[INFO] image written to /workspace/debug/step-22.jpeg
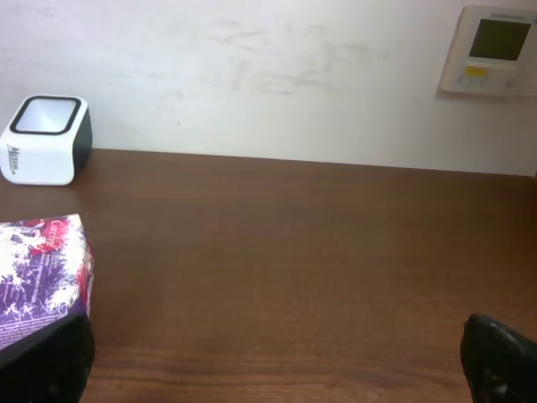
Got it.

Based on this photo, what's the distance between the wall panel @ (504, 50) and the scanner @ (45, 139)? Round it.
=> The distance is about 69 cm.
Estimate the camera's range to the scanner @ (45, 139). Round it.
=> It's 47 cm away.
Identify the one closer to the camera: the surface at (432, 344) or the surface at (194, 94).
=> Should be the surface at (432, 344).
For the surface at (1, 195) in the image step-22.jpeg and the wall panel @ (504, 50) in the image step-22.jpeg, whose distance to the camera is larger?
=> That's the wall panel @ (504, 50) in the image step-22.jpeg.
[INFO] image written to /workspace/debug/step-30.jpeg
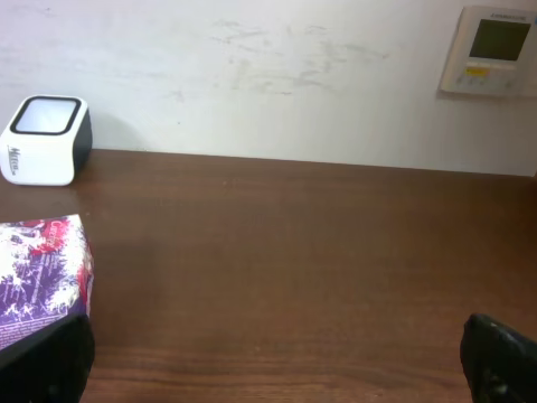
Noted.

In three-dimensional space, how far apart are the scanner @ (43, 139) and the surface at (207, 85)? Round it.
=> I get 24 cm.
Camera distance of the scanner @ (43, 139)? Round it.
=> 47 cm or so.
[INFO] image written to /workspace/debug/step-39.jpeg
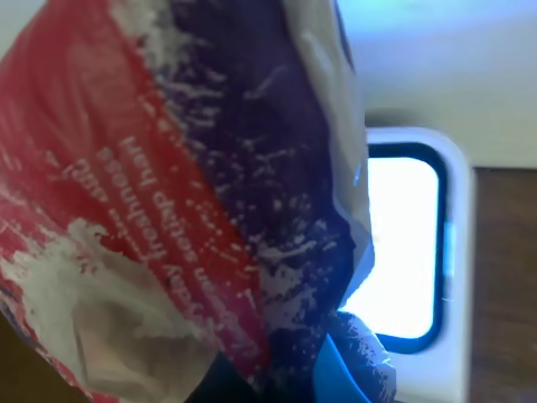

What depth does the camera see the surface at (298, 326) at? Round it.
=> Somewhere near 7 cm.
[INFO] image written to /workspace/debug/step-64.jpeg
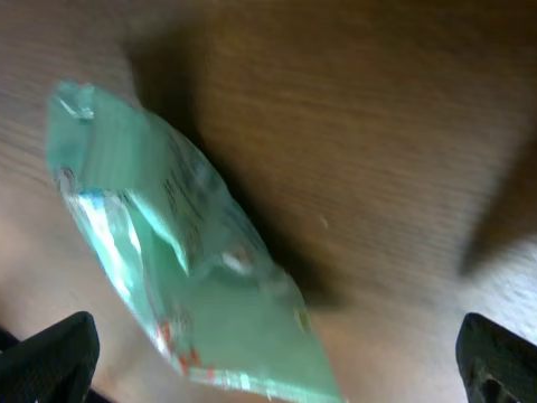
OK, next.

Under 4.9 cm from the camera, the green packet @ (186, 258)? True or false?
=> false
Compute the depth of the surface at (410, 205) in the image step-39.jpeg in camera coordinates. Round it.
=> Around 15 cm.
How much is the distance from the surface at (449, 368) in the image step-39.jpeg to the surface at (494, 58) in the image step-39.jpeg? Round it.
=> About 13 cm.
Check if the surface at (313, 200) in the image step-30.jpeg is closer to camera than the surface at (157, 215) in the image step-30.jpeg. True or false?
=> false
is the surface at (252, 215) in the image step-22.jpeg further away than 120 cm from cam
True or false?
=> false
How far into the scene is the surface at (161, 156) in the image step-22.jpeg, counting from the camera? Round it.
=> 60 cm from the camera.
